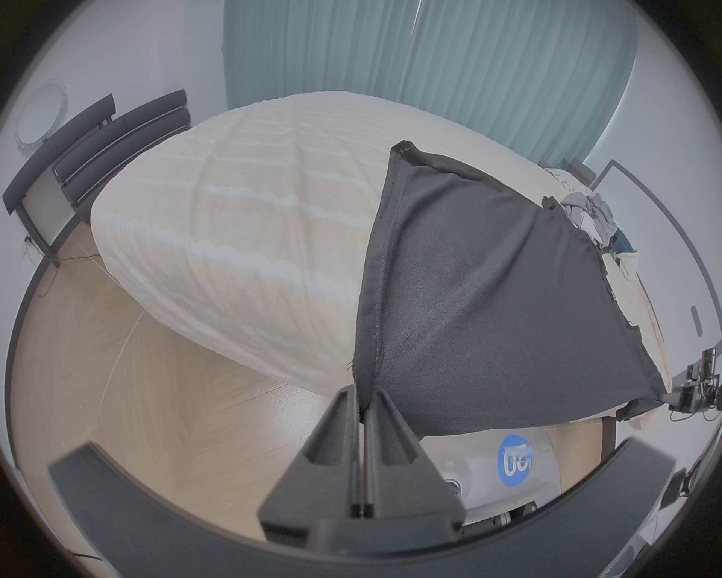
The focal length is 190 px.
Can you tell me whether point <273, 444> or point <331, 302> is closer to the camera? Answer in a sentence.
Point <273, 444> and point <331, 302> differ in depth, and the closer of them is point <331, 302>.
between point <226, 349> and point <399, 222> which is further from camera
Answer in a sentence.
Seen from the camera, of point <226, 349> and point <399, 222> the further one is point <226, 349>.
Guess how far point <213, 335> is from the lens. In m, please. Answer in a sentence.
Point <213, 335> is at a depth of 0.226 m.
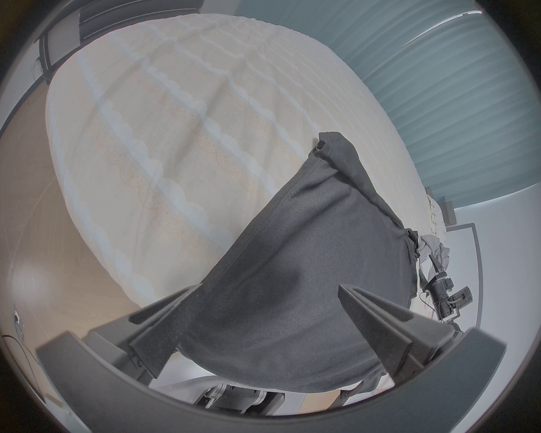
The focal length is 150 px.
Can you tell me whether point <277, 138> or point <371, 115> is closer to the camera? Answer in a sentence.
Point <277, 138> and point <371, 115> differ in depth, and the closer of them is point <277, 138>.
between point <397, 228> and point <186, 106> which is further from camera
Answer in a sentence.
Seen from the camera, of point <397, 228> and point <186, 106> the further one is point <397, 228>.
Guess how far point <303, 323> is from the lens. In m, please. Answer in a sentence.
Point <303, 323> is at a depth of 0.136 m.
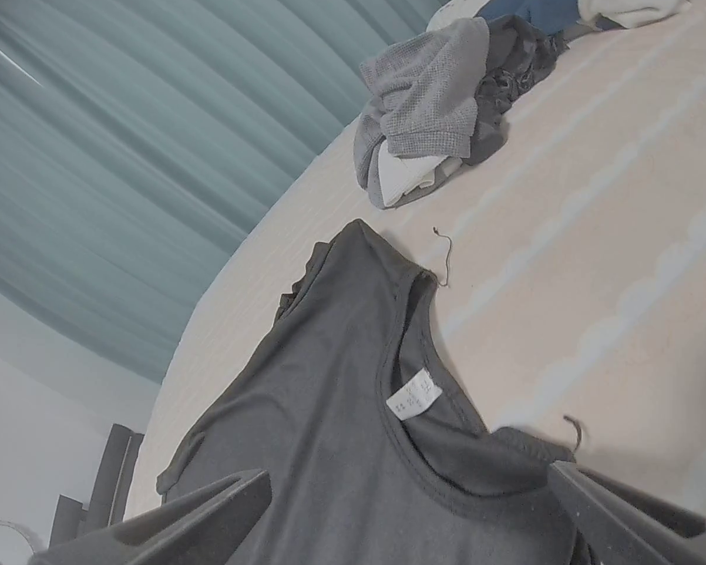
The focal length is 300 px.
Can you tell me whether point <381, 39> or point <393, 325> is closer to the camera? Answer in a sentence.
Point <381, 39> and point <393, 325> differ in depth, and the closer of them is point <393, 325>.
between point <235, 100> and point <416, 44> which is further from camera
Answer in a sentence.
Seen from the camera, of point <235, 100> and point <416, 44> the further one is point <235, 100>.
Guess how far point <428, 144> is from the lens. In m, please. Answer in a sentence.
Point <428, 144> is at a depth of 0.271 m.
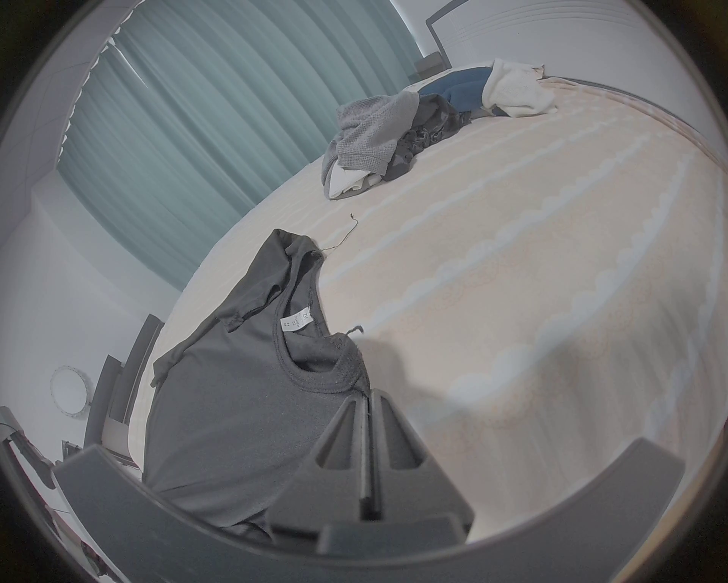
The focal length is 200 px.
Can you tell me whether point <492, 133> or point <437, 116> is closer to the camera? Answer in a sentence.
Point <492, 133> and point <437, 116> differ in depth, and the closer of them is point <492, 133>.
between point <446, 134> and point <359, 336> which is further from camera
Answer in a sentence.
Seen from the camera, of point <446, 134> and point <359, 336> the further one is point <446, 134>.
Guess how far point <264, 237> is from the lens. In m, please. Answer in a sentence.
Point <264, 237> is at a depth of 0.473 m.
